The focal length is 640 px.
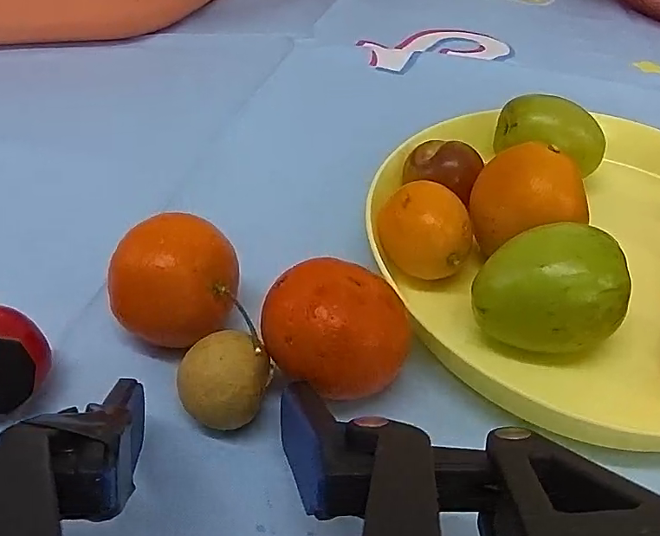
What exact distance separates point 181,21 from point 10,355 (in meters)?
0.39

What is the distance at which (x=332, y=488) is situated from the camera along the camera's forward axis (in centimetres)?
9.6

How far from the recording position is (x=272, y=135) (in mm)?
303

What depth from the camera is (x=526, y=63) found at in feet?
1.26

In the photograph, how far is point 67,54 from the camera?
1.357 feet

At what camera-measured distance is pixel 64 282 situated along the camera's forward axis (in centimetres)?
21.8

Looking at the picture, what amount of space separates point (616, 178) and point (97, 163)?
23.8 centimetres

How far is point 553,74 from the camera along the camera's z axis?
14.54 inches

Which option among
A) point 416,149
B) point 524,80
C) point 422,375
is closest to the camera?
point 422,375

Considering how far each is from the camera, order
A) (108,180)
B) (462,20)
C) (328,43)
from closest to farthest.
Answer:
(108,180), (328,43), (462,20)

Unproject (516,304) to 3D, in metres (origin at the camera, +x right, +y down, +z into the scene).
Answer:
(0.053, 0.010, 0.177)

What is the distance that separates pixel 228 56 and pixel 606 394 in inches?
12.22

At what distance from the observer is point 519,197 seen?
0.20 meters

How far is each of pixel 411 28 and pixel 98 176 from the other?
0.868 feet

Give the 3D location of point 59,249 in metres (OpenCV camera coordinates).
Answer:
(-0.103, -0.006, 0.233)

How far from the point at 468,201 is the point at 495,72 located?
17.3 cm

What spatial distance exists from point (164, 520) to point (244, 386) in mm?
40

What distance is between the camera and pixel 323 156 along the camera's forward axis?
286 mm

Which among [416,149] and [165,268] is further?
[416,149]

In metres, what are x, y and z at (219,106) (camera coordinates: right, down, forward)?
(-0.057, -0.085, 0.329)

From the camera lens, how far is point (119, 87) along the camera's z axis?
1.171 feet

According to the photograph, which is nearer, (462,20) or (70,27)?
(70,27)

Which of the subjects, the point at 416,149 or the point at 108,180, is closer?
the point at 416,149
